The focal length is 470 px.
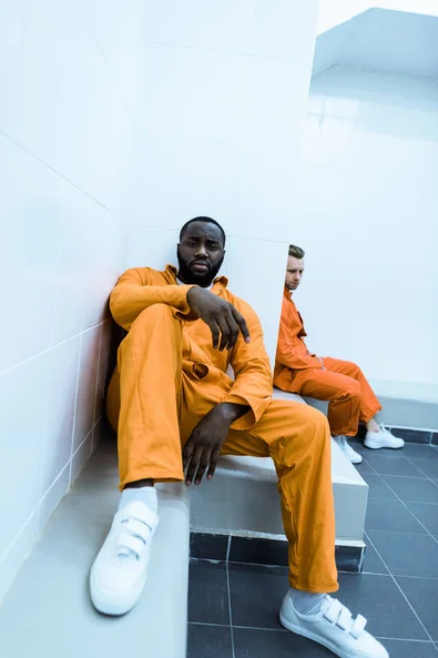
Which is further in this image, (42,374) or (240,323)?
(240,323)

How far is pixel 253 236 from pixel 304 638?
56.8 inches

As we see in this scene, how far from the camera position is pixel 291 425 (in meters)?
1.48

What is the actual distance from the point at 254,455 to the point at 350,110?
3034 mm

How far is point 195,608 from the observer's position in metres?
1.45

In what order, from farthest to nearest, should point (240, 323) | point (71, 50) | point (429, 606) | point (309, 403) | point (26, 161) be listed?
point (309, 403) → point (429, 606) → point (240, 323) → point (71, 50) → point (26, 161)

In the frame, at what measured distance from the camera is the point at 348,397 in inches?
114

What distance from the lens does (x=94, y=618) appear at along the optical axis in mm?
890

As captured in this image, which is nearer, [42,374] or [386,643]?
[42,374]

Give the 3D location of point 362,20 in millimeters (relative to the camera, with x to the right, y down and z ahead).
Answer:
(917, -1975, 3029)

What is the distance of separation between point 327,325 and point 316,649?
2.65 metres

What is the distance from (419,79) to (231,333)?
3.42 meters

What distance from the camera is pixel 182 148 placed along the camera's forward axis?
1.97 meters

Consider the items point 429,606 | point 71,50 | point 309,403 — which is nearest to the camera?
point 71,50

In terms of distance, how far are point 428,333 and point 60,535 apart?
342 cm

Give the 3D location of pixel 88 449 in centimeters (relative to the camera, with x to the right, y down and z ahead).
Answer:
(-44, 40, 159)

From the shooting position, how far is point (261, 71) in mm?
1937

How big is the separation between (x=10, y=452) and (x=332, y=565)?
965mm

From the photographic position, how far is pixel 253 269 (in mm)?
2036

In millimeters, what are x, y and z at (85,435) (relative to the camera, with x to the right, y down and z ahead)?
(-430, 344, 1535)

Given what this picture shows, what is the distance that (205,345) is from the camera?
1703mm

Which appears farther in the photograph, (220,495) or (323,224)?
(323,224)

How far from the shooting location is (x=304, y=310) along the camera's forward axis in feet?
12.3
